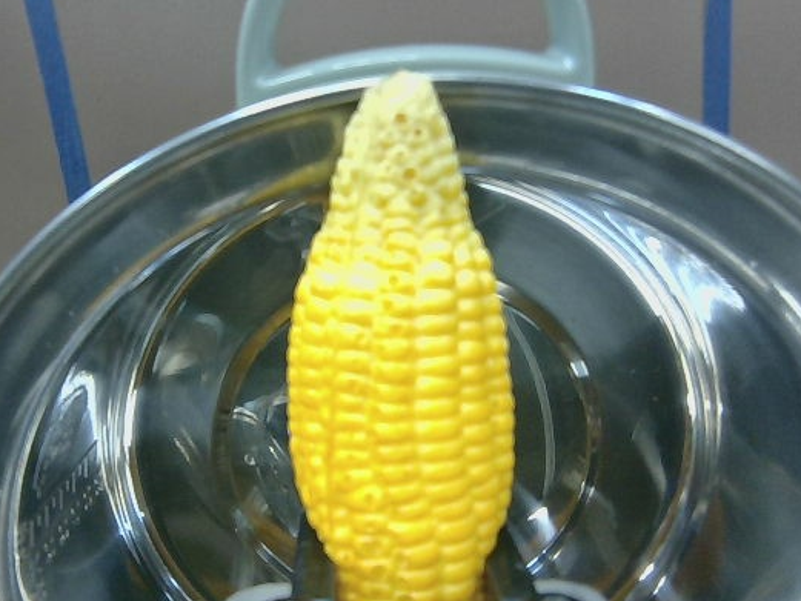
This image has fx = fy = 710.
Question: how far r the fingers from the corn at (398, 368)
(Unit: cm)
Answer: around 5.0 centimeters

